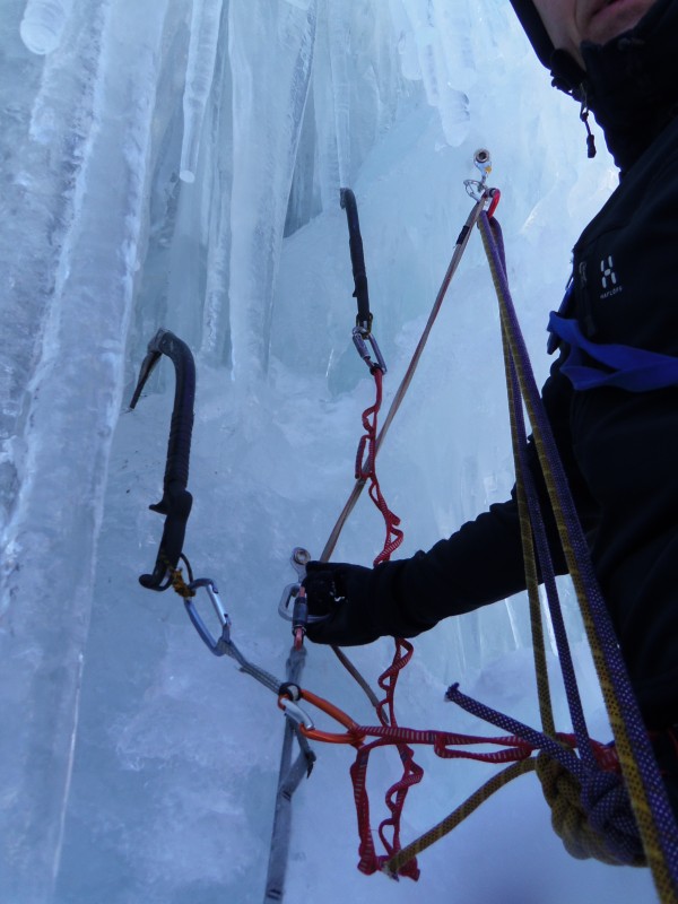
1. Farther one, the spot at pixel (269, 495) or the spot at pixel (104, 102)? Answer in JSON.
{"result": "spot at pixel (269, 495)"}
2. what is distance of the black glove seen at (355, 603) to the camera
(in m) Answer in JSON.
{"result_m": 1.72}
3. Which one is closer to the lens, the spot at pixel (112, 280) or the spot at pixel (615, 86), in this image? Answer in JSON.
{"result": "spot at pixel (615, 86)"}
